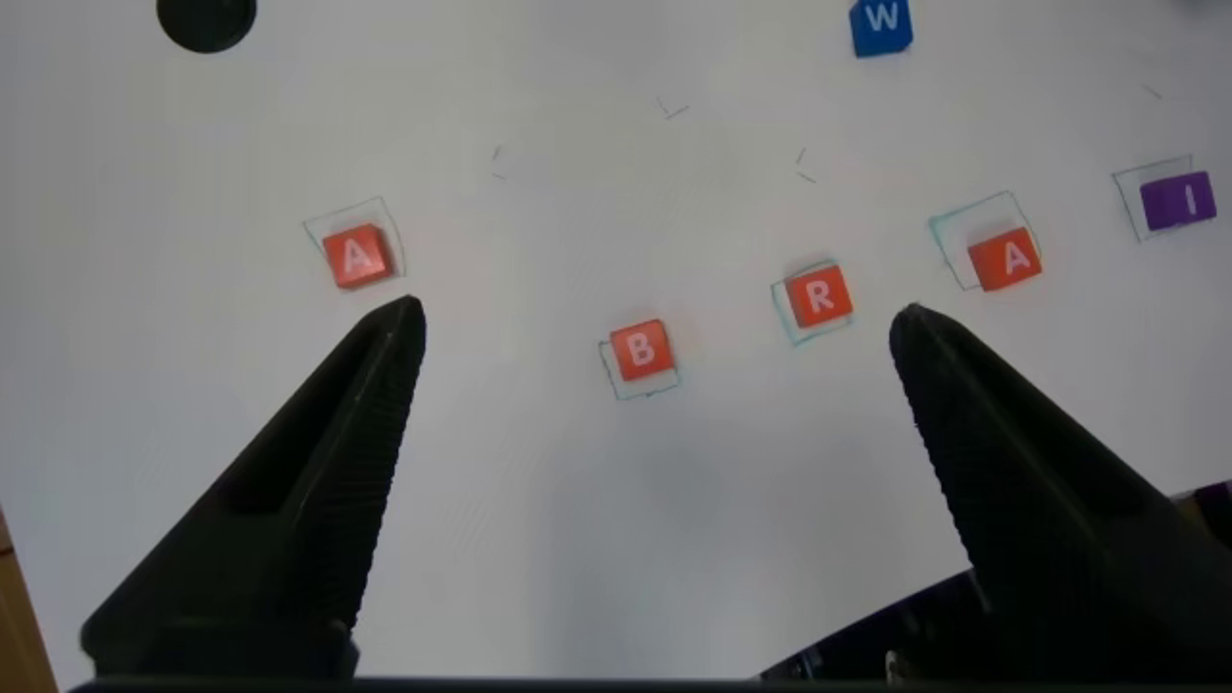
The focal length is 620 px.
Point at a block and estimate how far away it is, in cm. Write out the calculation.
Location: (1003, 256)
Edges: (977, 270), (1035, 248)
Apparent size = √((1035 − 977)² + (270 − 248)²) = 62 px
Physical size ≈ 3.4 cm
Distance = focal length × physical size ÷ apparent size = 620 × 3.4 ÷ 62 = 34.0 cm
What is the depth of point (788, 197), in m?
0.376
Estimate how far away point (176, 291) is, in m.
0.363
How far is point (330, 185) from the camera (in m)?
0.368
